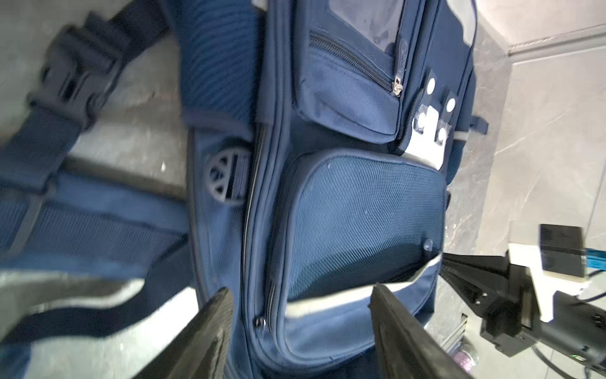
[request] To find the buckle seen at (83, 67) in a copy of this photo rotated 180 degrees, should you look on the right or left?
[reply] Right.
[request] If someone who confuses left with right were asked to point at the object on the left here, which would they point at, the buckle or the zip seen at (320, 41)?
[reply] The zip.
